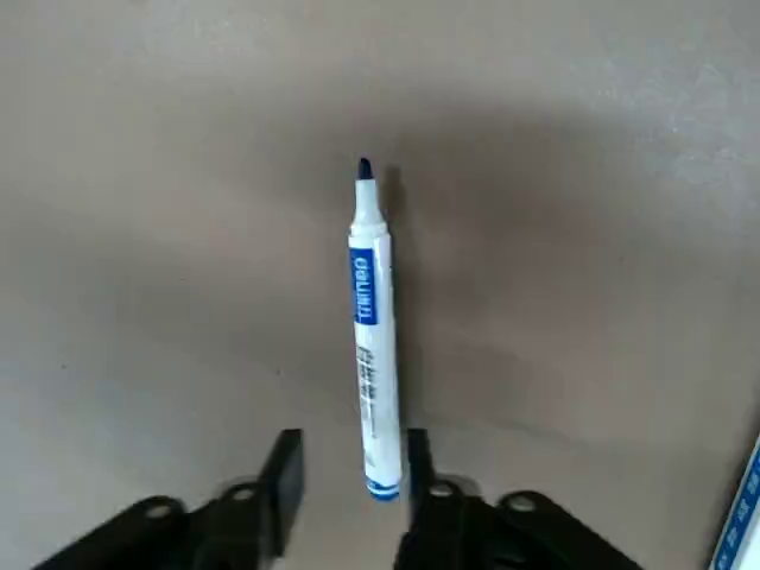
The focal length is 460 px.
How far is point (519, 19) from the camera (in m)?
0.14
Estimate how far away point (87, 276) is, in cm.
22.6
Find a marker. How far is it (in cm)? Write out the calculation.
Location: (373, 320)
Edge pixels: (364, 158), (383, 501)
Size in pixels = sqrt((383 - 364)**2 + (501 - 158)**2) = 344 px
Actual size ~ 13.5 cm
Depth = focal length * actual size / size in pixels = 460 * 13.5 / 344 = 18.1 cm
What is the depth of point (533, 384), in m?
0.17
